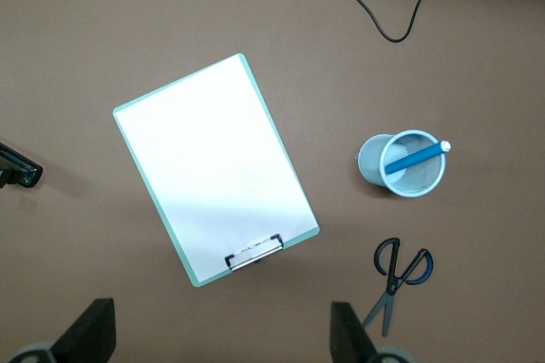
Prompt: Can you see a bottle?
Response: no

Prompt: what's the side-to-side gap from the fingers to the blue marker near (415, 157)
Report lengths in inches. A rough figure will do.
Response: right: 9 in

